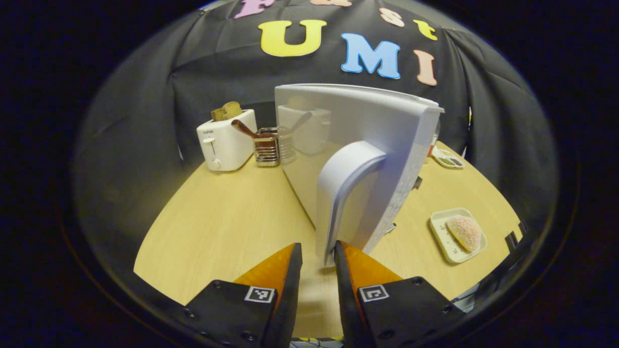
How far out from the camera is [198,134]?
0.389 meters

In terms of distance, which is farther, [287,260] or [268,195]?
[268,195]

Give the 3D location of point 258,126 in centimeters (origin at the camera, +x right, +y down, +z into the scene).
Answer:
(-26.4, -27.9, 77.8)

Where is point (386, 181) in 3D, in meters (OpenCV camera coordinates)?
(0.043, 0.005, 0.084)

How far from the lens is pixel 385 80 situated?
2.283 ft

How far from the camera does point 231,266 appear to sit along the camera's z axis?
0.211 meters

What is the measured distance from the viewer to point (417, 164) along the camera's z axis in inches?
2.96

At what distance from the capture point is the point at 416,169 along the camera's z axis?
78mm

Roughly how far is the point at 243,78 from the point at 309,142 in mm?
732

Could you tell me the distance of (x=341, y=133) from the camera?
11.7cm

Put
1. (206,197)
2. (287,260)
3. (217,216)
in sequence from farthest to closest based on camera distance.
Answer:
(206,197) > (217,216) > (287,260)

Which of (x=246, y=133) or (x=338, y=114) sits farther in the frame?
(x=246, y=133)

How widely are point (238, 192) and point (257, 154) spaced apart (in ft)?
0.501

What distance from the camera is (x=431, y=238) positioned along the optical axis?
0.245 metres

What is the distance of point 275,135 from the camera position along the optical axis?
436 mm

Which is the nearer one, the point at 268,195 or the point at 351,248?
the point at 351,248

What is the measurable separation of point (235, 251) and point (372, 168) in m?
0.284

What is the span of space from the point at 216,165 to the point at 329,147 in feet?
1.391

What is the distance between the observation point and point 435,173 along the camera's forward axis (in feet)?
1.492

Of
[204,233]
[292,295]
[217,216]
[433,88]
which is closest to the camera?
[292,295]

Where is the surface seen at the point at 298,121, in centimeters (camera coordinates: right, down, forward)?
(-1.6, -8.3, 21.6)

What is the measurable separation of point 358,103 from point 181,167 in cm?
92.6

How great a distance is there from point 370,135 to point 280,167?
0.421 meters
